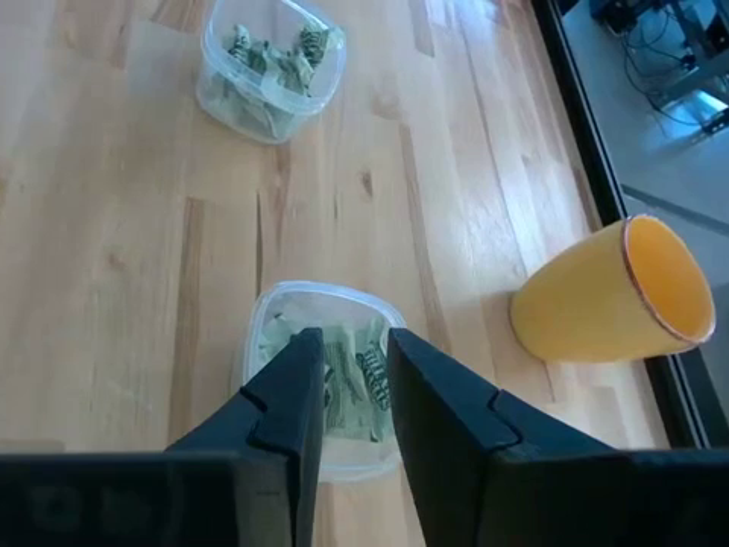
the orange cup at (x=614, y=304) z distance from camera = 29.2 cm
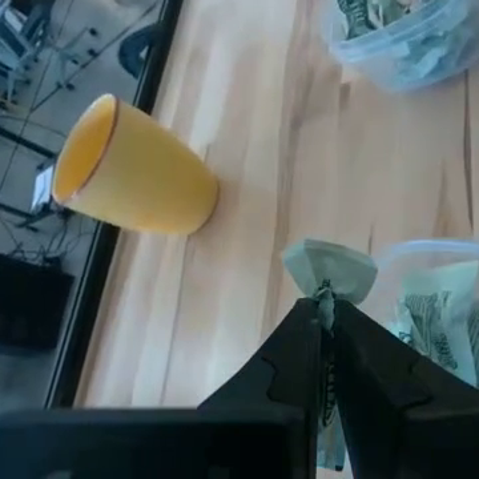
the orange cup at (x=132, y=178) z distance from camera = 29.1 cm
